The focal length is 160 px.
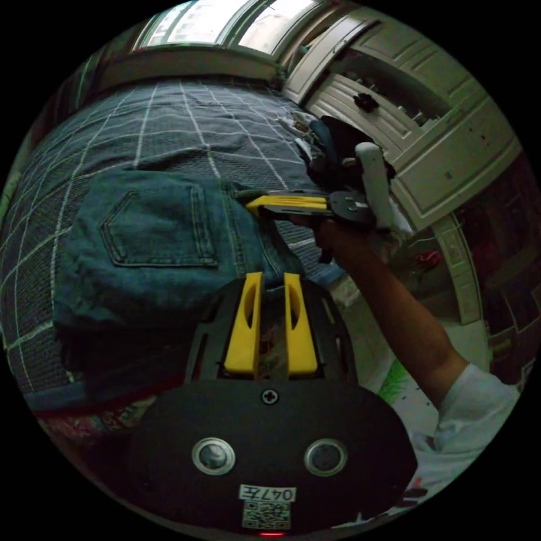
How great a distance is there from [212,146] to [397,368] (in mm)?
1720

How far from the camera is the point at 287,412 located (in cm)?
4.1

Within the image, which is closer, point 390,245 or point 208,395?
point 208,395

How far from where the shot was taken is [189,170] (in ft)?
0.97

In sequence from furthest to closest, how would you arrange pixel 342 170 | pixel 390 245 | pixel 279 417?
pixel 390 245, pixel 342 170, pixel 279 417

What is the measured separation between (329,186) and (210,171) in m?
0.45

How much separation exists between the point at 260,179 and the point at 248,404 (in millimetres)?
465

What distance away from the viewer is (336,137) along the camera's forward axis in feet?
1.37

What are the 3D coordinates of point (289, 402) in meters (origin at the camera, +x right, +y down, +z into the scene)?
(0.006, 0.044, 0.044)

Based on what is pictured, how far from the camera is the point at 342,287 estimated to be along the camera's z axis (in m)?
0.39

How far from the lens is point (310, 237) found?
0.39 m

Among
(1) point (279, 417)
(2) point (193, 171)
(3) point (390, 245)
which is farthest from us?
(3) point (390, 245)

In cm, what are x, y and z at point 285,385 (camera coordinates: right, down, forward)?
(0.4, 4.0, 5.0)

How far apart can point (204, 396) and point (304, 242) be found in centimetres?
36.0

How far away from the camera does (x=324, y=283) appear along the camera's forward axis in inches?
13.68

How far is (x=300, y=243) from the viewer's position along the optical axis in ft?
1.19

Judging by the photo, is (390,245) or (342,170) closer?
(342,170)

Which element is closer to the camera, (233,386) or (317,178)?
(233,386)

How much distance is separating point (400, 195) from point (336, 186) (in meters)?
0.74

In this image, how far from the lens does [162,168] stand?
0.26m

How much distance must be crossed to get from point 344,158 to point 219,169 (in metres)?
0.39

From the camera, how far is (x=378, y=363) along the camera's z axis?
3.392ft

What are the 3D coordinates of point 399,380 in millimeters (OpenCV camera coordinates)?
(947, 797, 807)
